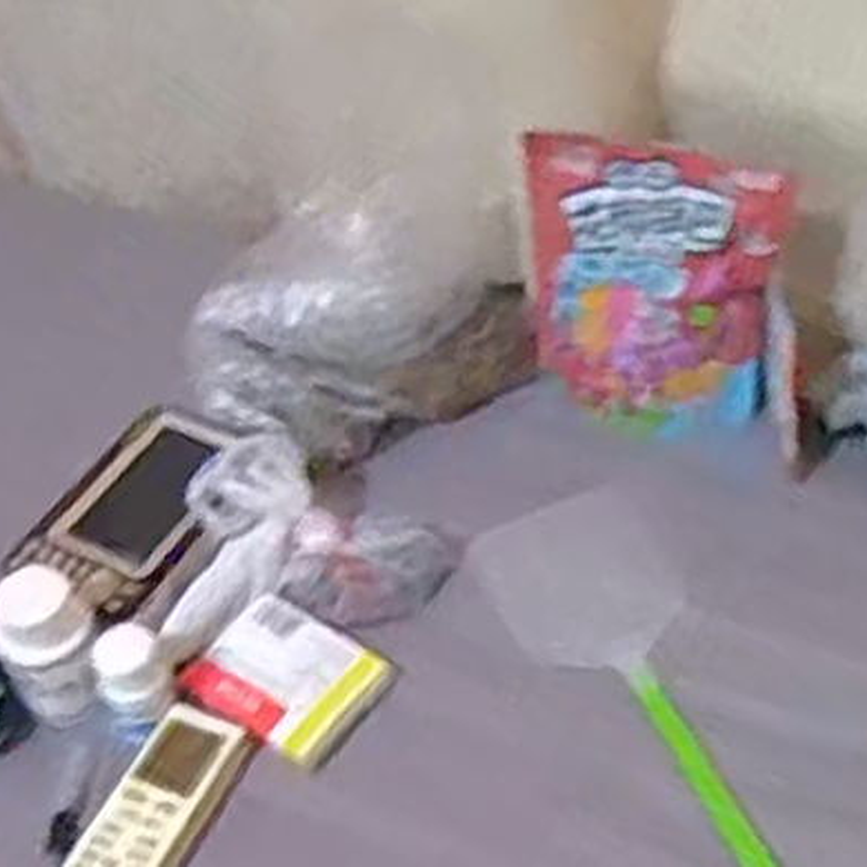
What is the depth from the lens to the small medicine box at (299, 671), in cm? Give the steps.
Edge pixels: (218, 636), (358, 724)
Real span across the view: about 9.0 cm
Span in the image = sqrt((358 - 218)^2 + (724 - 636)^2) = 165 px
Focal length: about 1410 px
Distance from the camera = focal length * real span / span in the image = 1410 * 9.0 / 165 = 76.9 cm
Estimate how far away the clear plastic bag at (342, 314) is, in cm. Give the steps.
Edge pixels: (187, 332), (534, 332)
Real span across the view: about 21.1 cm
Span in the image = 534 - 187 = 347 px
Distance from the camera = focal length * real span / span in the image = 1410 * 21.1 / 347 = 85.7 cm
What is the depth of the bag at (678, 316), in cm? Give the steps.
Edge pixels: (660, 145), (660, 437)
Real span across the view: about 17.3 cm
Span in the image = 437 - 145 = 292 px
Distance from the camera = focal length * real span / span in the image = 1410 * 17.3 / 292 = 83.5 cm
